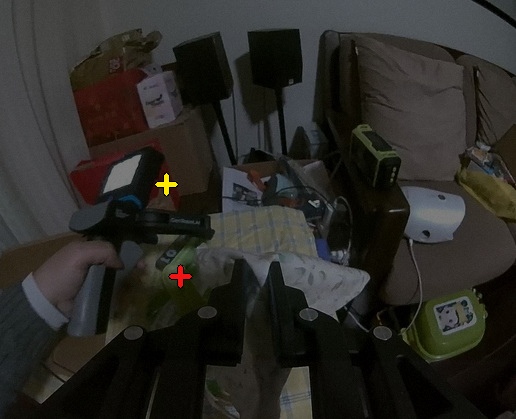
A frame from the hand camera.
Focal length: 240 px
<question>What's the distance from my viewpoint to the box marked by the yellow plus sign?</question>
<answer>710 mm</answer>
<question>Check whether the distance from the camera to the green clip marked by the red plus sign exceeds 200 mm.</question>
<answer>Yes</answer>
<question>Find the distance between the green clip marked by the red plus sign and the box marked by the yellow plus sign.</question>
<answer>484 mm</answer>
